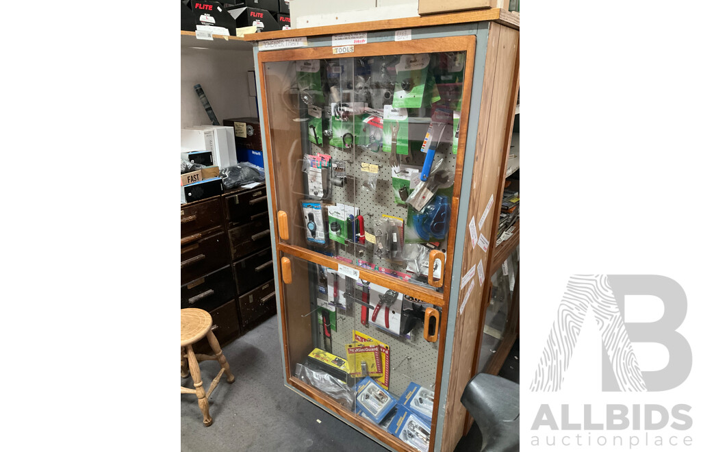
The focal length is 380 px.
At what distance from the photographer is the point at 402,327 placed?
1796 millimetres

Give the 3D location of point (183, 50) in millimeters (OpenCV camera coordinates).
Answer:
(-1073, -1125, 2441)

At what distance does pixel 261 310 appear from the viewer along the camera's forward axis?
274cm

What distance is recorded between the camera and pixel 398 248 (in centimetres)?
166

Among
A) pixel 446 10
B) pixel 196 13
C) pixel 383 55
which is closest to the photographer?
pixel 446 10

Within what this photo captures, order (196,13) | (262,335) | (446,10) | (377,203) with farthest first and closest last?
(262,335)
(196,13)
(377,203)
(446,10)

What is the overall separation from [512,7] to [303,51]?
0.74m

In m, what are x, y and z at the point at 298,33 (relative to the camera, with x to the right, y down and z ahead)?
(-0.19, -0.69, 1.38)

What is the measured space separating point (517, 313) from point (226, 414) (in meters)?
1.86

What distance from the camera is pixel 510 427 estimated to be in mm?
1067

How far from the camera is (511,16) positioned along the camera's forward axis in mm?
1059

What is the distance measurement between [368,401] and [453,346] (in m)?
0.73

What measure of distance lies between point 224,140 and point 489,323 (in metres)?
1.95

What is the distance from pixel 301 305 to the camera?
2.08 meters

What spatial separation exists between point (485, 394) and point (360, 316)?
2.97ft

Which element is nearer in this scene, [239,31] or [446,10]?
[446,10]

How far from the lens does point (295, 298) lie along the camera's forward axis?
2.04 metres

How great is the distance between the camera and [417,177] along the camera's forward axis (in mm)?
1509

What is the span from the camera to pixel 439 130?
1.40 m

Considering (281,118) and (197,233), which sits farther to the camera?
(197,233)

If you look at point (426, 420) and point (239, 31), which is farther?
point (239, 31)

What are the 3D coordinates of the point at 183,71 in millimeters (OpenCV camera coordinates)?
(-1091, -1010, 2492)

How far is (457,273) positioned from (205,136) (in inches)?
70.6
